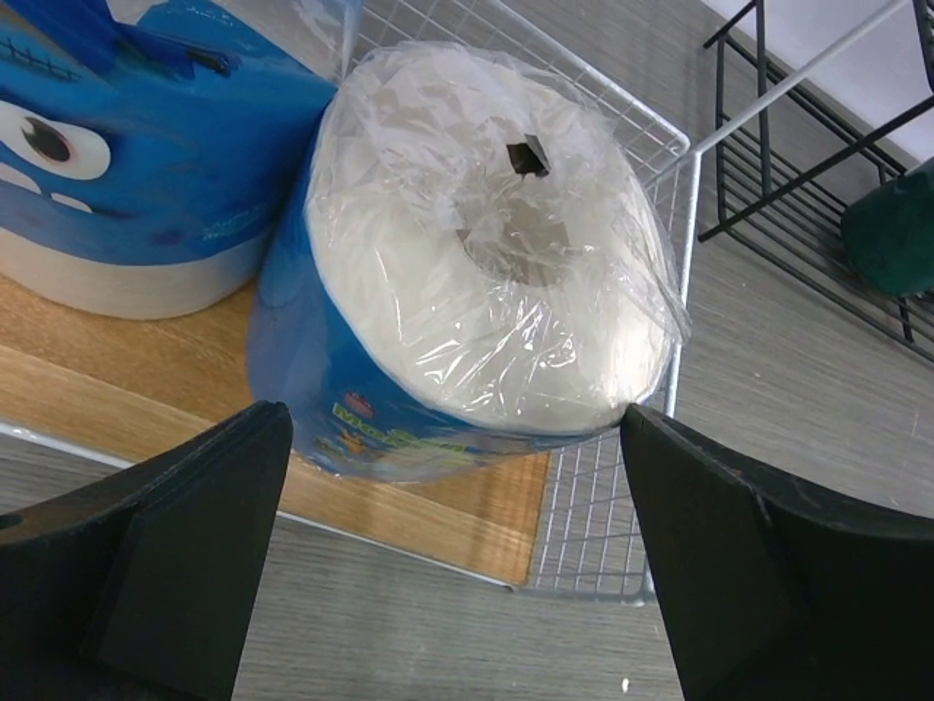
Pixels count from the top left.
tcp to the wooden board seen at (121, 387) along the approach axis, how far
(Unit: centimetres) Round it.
3 centimetres.
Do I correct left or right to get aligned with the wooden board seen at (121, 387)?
Pretty sure it's left.
